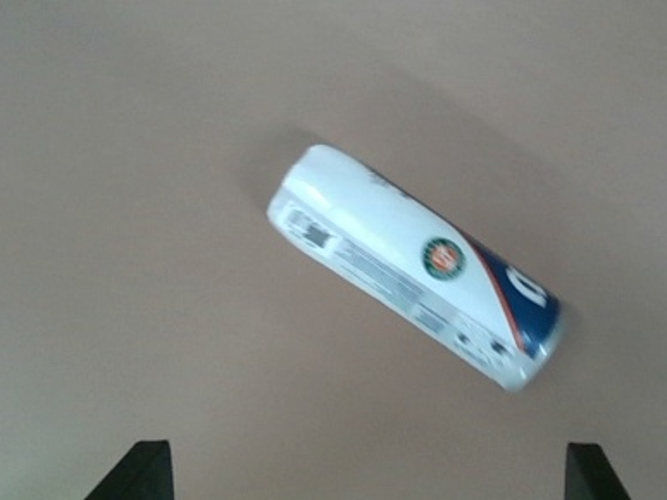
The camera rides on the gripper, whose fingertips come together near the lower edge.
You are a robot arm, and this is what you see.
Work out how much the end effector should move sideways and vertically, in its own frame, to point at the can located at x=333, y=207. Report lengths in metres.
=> left: 0.040m / up: 0.051m
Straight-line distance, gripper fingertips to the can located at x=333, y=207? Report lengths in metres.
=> about 0.285m
